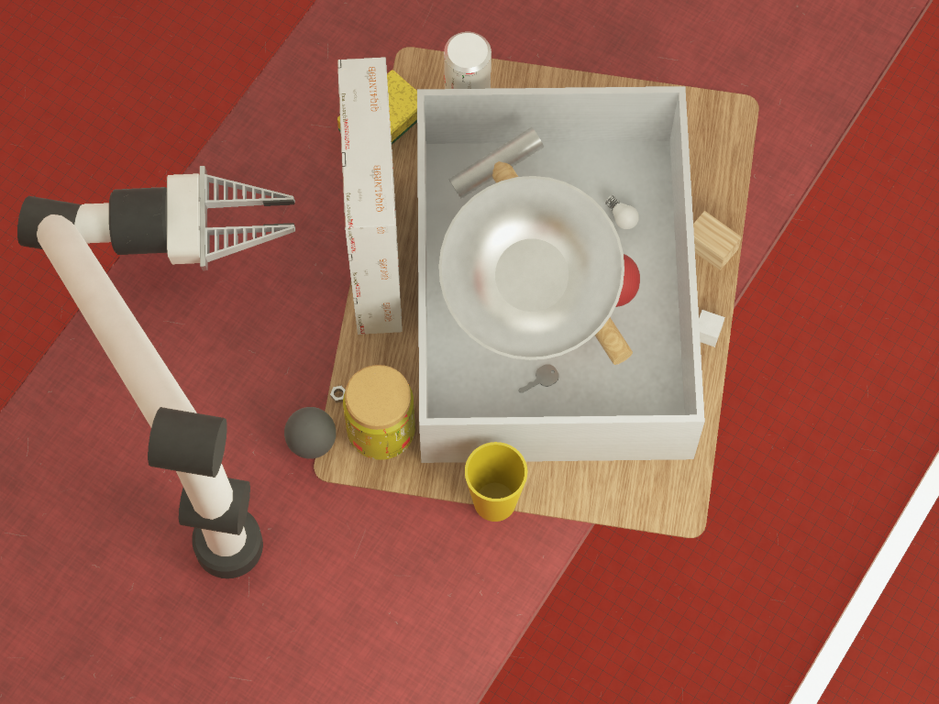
the box located at x=370, y=194 camera depth: 2.24 meters
the key located at x=543, y=378 depth value: 2.46 meters
the block located at x=714, y=240 depth from viewpoint: 2.49 meters
direct distance the bulb located at x=623, y=213–the block located at x=714, y=240: 0.11 meters
the bulb located at x=623, y=213 depth from viewpoint: 2.51 meters
distance camera to the surface at x=433, y=179: 2.56 meters
estimated depth of the surface at x=85, y=205: 2.45 meters
camera-to-surface at x=29, y=527 distance: 2.40 meters
